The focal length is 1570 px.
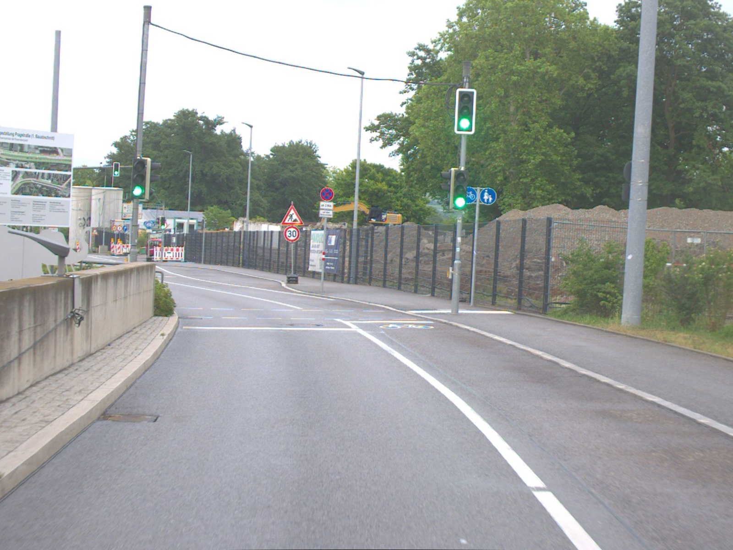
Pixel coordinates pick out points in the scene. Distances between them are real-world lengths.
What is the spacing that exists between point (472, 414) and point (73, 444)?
430 cm

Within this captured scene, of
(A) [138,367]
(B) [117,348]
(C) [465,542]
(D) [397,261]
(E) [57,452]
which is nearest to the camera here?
(C) [465,542]

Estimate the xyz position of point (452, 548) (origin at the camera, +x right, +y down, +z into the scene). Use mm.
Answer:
(439, 1385, 8002)

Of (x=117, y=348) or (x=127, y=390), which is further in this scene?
(x=117, y=348)

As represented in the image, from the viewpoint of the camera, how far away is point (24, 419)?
39.0 feet

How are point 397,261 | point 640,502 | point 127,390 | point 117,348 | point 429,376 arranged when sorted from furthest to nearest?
point 397,261 → point 117,348 → point 429,376 → point 127,390 → point 640,502

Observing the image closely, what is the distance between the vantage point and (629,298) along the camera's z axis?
30516 mm

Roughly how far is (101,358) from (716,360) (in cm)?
823

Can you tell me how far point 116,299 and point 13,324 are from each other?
703cm

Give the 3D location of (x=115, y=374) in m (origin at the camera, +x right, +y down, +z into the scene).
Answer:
(-2.62, 1.03, 16.38)

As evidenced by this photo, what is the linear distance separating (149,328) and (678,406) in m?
11.8

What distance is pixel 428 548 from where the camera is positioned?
796 centimetres

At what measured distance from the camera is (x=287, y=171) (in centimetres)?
5771

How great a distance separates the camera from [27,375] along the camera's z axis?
44.2 feet

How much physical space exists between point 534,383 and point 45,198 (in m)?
34.4

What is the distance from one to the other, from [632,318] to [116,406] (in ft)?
50.0

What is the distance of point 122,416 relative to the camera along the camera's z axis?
13.5 metres

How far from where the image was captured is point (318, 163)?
189 feet

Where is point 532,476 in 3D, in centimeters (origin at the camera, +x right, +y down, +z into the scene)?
(111, 134, 1054)

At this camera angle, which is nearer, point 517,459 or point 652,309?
point 517,459

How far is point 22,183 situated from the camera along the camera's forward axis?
4868cm

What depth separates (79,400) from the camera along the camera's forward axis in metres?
13.6
